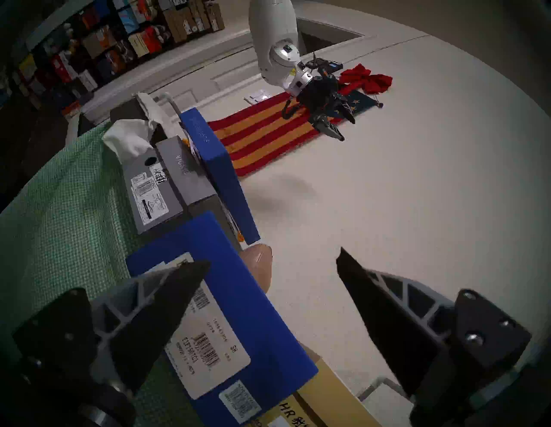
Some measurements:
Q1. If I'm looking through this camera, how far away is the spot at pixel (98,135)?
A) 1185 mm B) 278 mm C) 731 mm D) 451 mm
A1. D)

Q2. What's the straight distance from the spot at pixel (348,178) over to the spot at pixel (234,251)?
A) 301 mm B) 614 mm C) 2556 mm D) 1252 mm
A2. B)

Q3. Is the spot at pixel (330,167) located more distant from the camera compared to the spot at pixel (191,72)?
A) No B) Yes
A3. A)

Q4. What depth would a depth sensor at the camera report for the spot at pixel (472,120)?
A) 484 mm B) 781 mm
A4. B)

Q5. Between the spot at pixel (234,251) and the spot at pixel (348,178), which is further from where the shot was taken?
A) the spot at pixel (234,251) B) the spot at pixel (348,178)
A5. B)

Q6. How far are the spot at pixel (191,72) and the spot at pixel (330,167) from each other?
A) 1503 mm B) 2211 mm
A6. A)

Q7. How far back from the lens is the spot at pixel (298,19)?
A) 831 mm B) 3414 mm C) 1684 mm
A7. C)

